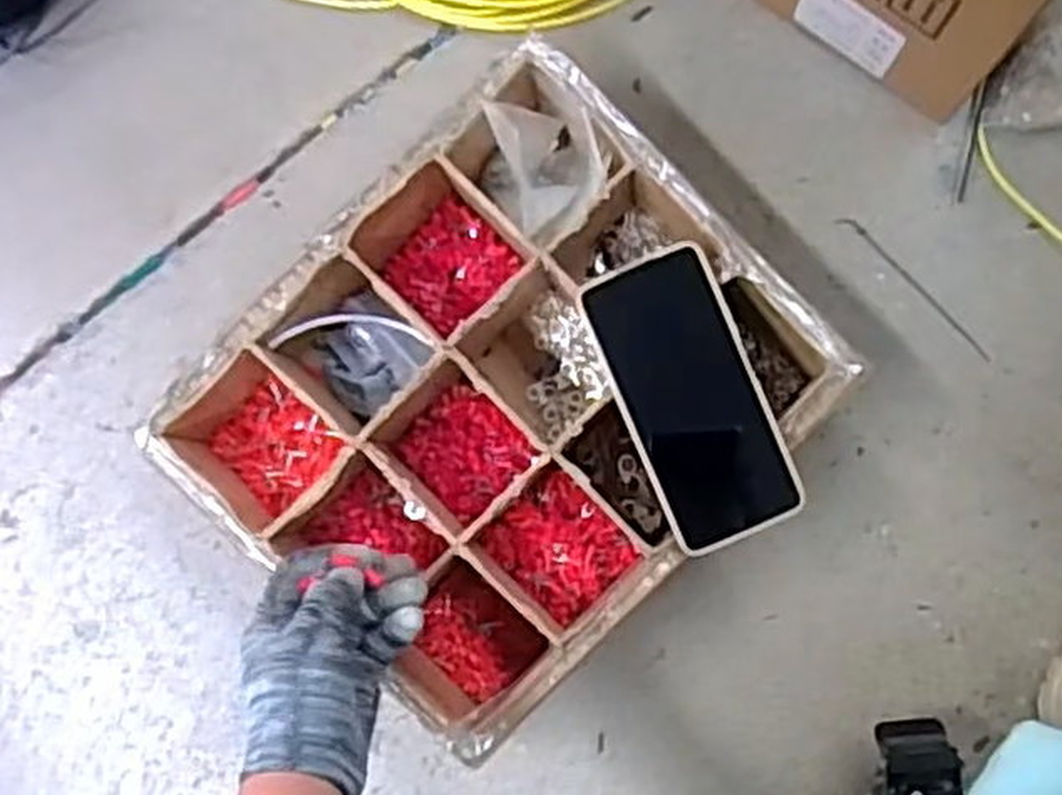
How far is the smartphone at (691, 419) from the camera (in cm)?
61.1
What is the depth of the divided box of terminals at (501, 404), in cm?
65.1
